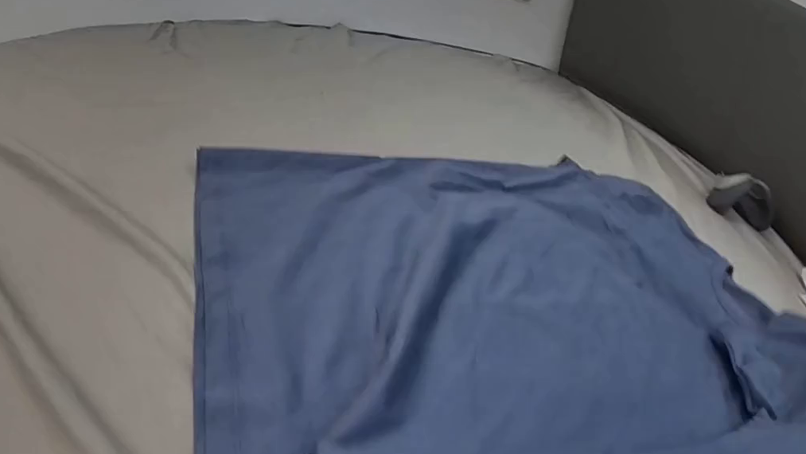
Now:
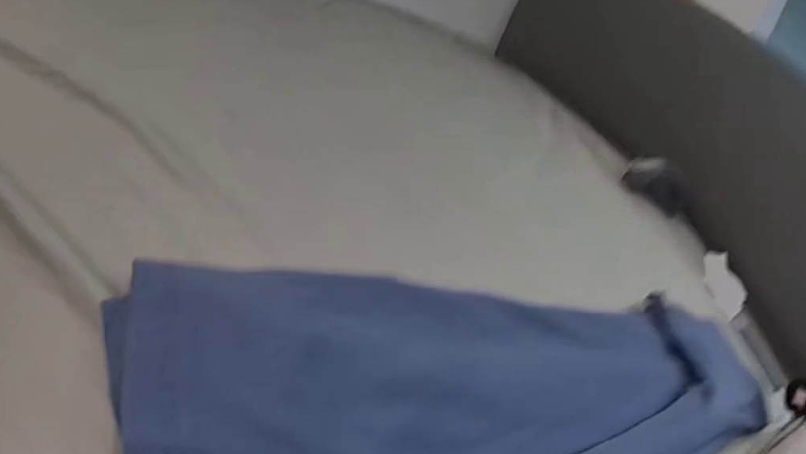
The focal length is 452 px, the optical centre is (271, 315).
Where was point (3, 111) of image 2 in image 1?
[43, 264]
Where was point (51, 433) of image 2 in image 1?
out of view
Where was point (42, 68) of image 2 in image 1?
[82, 201]
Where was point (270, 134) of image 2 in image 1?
[323, 253]
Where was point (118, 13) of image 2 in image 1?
[160, 114]
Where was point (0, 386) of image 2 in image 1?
out of view
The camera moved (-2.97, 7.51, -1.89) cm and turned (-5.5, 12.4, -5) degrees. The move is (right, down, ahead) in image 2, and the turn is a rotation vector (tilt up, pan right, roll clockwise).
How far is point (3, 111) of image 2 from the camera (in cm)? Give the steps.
Same point in image 1: (43, 264)
Lens distortion: too large to triangulate
Depth ≈ 30.2 cm
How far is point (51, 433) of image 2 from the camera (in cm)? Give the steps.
Same point in image 1: out of view, so can't triangulate
Depth ≈ 17.4 cm
